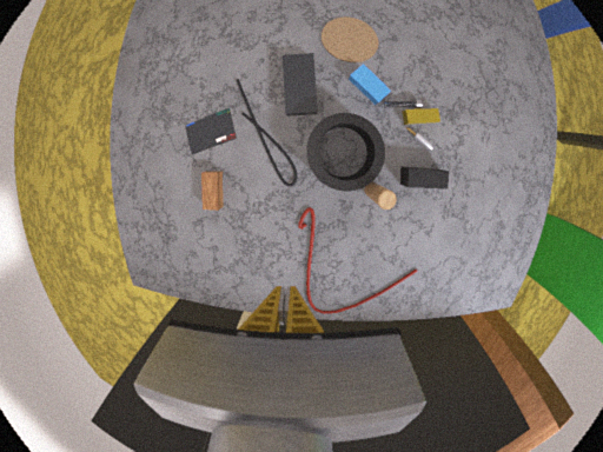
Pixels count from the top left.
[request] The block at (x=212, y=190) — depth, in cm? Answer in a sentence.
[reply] Relative to the camera, the block at (x=212, y=190) sits at a depth of 32.0 cm.
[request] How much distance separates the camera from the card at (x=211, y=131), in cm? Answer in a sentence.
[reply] The z-distance from the camera to the card at (x=211, y=131) is 31.0 cm.
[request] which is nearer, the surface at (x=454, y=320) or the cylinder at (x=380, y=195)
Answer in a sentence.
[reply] Between the cylinder at (x=380, y=195) and the surface at (x=454, y=320), the nearer to the camera turns out to be the cylinder at (x=380, y=195).
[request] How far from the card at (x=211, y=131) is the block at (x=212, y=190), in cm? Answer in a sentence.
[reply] Measured in 3D, the distance from the block at (x=212, y=190) to the card at (x=211, y=131) is 9.7 cm.
